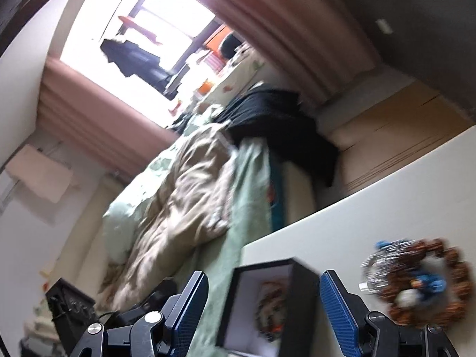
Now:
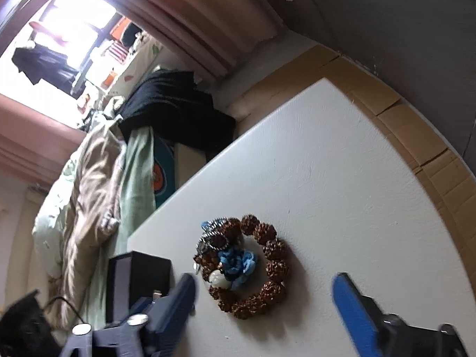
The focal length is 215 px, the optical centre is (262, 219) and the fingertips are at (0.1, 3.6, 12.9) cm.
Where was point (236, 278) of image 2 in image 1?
[429, 297]
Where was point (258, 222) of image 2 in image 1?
[450, 246]
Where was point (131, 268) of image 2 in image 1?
[290, 279]
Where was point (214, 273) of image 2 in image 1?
[409, 292]
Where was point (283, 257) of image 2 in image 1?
[466, 280]
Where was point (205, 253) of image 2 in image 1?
[395, 271]
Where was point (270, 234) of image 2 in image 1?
[459, 258]
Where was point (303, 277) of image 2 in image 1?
out of view
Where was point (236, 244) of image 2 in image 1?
[423, 266]
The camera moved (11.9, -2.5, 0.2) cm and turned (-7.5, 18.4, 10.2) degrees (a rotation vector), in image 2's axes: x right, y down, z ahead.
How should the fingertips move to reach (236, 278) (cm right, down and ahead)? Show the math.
Match in image 1: (429, 297)
Lens distortion: too large to triangulate
Depth ≈ 17.1 cm
Right of the camera = (x - centre x) · depth / focal length = (236 - 262) · 17.1 / 215 = -2.1 cm
Down from the camera = (y - centre y) · depth / focal length = (278 - 219) · 17.1 / 215 = 4.7 cm
From the fingertips = (right, down, depth) - fingertips = (-2.1, 4.7, 17.1) - (0.1, 3.6, 12.9) = (-2.2, 1.1, 4.2) cm
Between the fingers? no
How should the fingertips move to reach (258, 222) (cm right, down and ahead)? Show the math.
Match in image 1: (450, 246)
Lens distortion: too large to triangulate
Depth ≈ 18.5 cm
Right of the camera = (x - centre x) · depth / focal length = (258 - 262) · 18.5 / 215 = -0.3 cm
Down from the camera = (y - centre y) · depth / focal length = (222 - 219) · 18.5 / 215 = 0.3 cm
From the fingertips = (right, down, depth) - fingertips = (-0.3, 0.3, 18.5) - (0.1, 3.6, 12.9) = (-0.4, -3.3, 5.6) cm
Between the fingers? no
